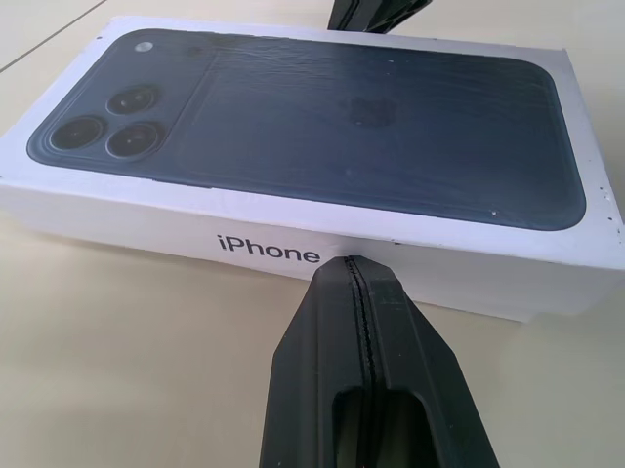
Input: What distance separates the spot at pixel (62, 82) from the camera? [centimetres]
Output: ~12.8 cm
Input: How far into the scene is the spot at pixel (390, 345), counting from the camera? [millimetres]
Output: ~63 mm
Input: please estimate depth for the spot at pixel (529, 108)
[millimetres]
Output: ~114 mm
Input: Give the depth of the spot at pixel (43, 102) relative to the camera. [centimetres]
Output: ~12.2 cm
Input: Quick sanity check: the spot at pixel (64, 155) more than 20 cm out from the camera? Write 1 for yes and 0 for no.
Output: 0
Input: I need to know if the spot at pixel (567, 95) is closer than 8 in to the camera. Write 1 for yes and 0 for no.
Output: 1
